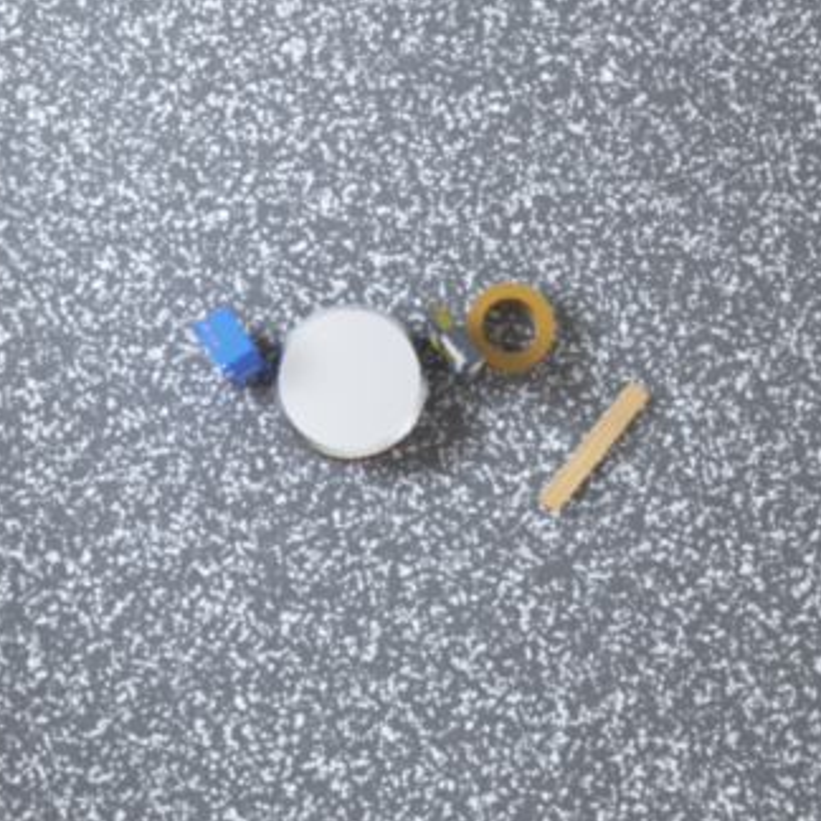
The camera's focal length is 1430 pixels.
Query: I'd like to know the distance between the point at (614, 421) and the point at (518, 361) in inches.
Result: 2.6
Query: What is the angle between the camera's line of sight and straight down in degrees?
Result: 7
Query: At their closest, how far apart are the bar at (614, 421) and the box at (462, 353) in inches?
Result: 2.8
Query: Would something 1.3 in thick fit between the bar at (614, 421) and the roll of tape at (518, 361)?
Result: yes
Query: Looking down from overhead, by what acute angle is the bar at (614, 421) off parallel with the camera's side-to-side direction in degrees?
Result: 50
